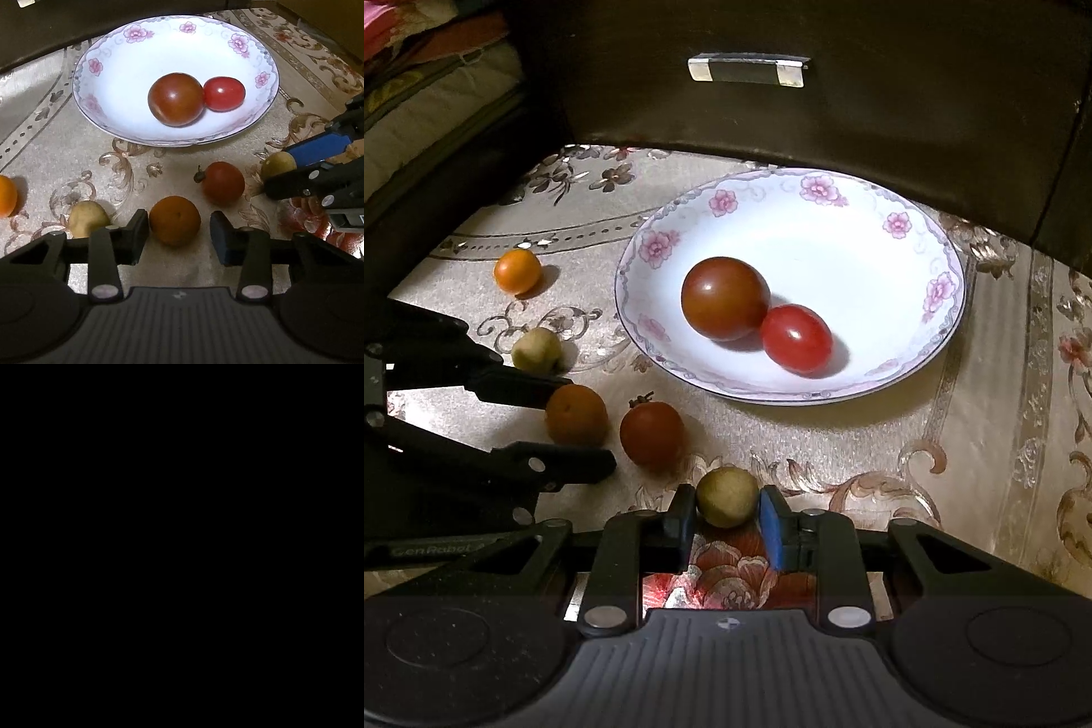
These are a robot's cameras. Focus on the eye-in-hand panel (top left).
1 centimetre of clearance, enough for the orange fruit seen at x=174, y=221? No.
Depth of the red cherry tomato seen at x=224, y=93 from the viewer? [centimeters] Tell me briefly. Around 19.3 centimetres.
